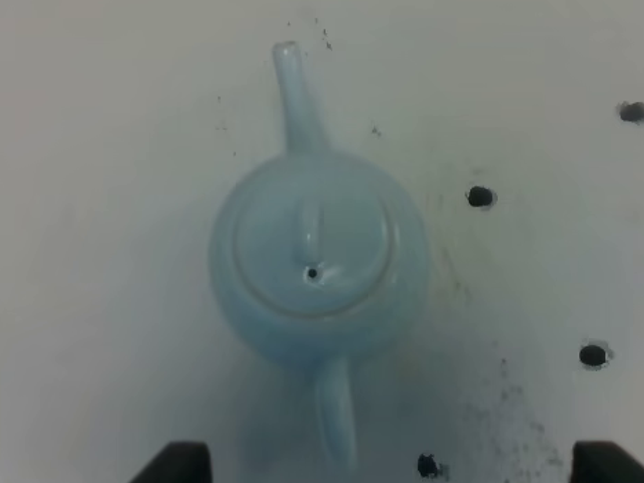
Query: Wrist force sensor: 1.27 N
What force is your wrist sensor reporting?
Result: 1.27 N
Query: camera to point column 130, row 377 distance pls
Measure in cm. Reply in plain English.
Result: The distance between the lens and point column 130, row 377 is 31.3 cm.
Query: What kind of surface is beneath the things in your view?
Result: A pale, scuffed surface with dark holes
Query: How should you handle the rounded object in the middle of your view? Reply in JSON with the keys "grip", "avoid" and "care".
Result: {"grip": "close gently around the handle or body", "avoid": "pulling on the spout or knocking the lid", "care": "keep it level and set it down softly, as it may be breakable"}
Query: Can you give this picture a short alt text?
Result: Pale blue teapot seen from above
